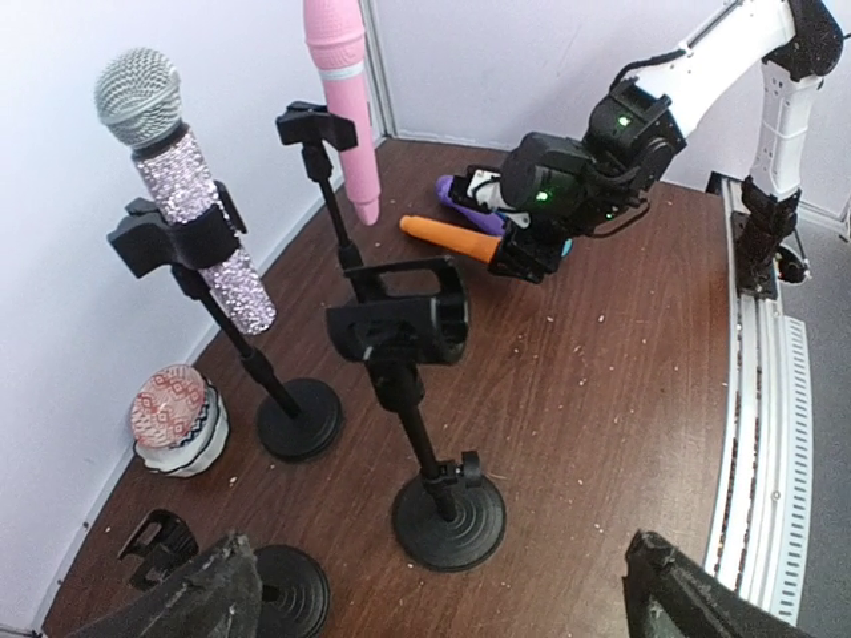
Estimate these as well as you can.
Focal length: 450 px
In this photo, which way must the stand located at column 447, row 511 travel vertically to reach the glitter microphone located at column 137, row 99: up or down? up
Does the gripper lie to the left of the glitter microphone located at column 137, row 99? no
i need to know: does the pink microphone located at column 335, row 29 go farther from the camera or closer to the camera when it's moved to the glitter microphone located at column 137, row 99? closer
which way to slide the pink microphone located at column 335, row 29 so it lines up with the gripper, left or right in the photo? right
In the photo, does the stand located at column 447, row 511 lie right or left of the glitter microphone located at column 137, row 99? right
If the stand located at column 447, row 511 is your reference, is the pink microphone located at column 335, row 29 up or down in this image? up
To be at the stand located at column 447, row 511, must the pink microphone located at column 335, row 29 go farther from the camera or closer to it? farther
